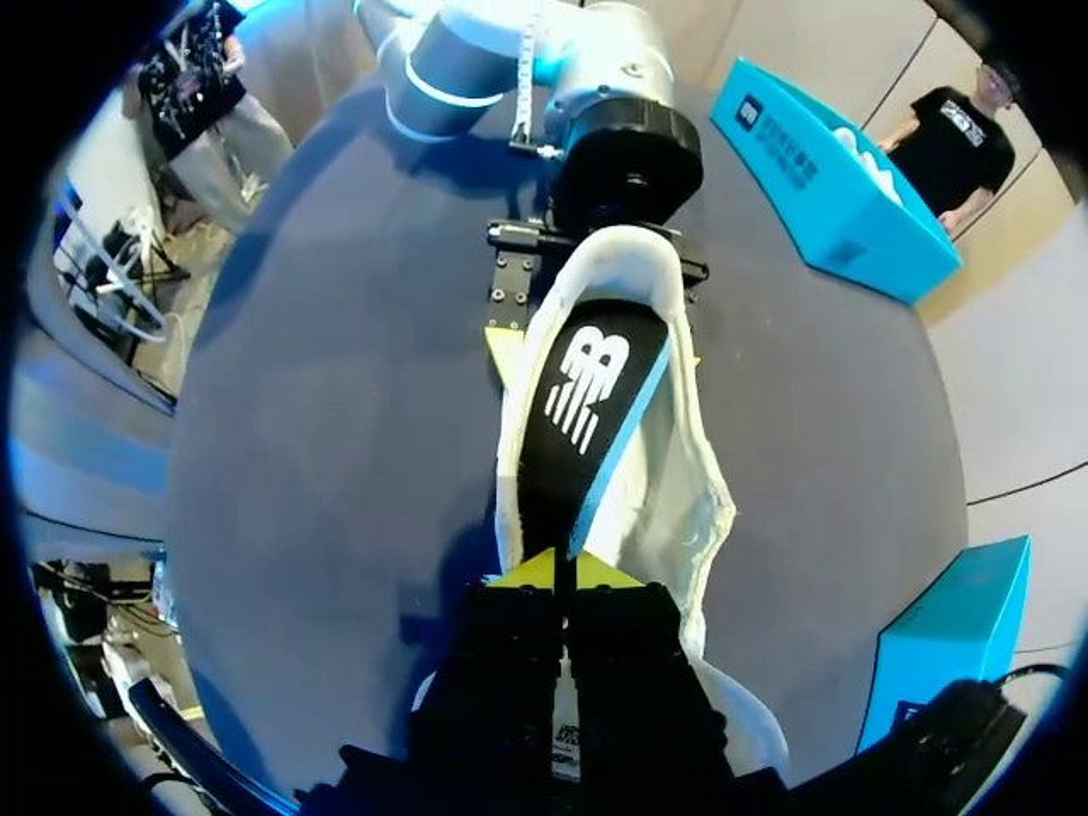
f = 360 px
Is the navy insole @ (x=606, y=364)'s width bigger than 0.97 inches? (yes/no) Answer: Yes
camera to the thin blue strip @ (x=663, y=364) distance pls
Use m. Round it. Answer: 0.13 meters
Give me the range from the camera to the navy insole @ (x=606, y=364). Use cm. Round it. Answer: 13 centimeters
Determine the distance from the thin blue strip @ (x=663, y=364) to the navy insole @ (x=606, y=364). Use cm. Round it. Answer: 2 centimeters
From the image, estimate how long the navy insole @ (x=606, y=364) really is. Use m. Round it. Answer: 0.10 meters
